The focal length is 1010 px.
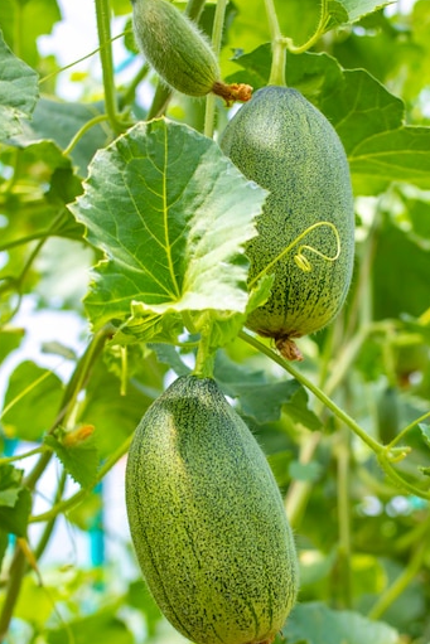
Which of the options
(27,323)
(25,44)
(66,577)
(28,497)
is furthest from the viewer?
(66,577)

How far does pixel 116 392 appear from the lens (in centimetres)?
141

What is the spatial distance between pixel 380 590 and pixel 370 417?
0.42 metres

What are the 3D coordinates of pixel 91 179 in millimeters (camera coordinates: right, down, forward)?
(-92, -106, 751)

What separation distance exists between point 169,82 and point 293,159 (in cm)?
12

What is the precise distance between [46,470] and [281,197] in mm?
570

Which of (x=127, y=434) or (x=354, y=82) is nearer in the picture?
(x=354, y=82)

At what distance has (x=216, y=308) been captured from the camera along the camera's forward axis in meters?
0.65

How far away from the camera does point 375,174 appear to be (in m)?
1.28

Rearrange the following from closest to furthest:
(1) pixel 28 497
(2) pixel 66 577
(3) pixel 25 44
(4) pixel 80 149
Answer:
(1) pixel 28 497, (4) pixel 80 149, (3) pixel 25 44, (2) pixel 66 577

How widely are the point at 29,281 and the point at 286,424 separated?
2.14ft

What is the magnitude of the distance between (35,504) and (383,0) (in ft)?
2.44

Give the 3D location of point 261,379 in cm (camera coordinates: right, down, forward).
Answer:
(6, 7, 128)

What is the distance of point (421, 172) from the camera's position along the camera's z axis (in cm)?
123

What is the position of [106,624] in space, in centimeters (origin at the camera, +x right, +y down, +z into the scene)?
(-20, 55, 183)

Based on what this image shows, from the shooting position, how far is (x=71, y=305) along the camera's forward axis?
2071mm

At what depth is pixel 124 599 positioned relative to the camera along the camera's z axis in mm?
2055

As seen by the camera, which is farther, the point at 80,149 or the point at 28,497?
the point at 80,149

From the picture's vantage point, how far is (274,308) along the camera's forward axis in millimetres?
799

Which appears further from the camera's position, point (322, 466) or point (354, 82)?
point (322, 466)

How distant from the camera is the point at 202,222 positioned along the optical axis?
0.73 metres

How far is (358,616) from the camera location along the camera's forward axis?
151 centimetres

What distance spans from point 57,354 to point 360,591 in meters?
1.25
